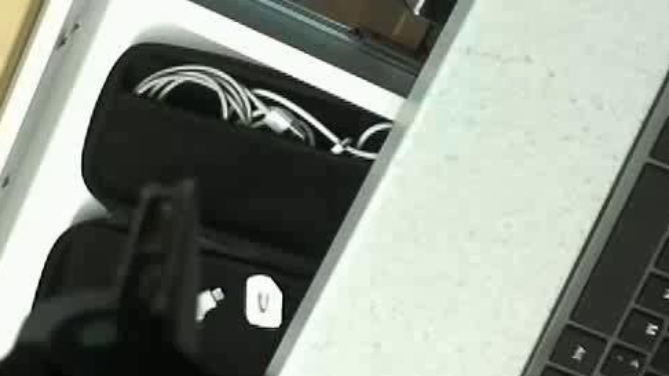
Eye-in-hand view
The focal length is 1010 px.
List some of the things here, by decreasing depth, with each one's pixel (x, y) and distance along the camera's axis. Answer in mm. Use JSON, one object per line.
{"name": "black case", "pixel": [273, 205], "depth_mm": 592}
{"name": "white cable", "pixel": [253, 108], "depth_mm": 585}

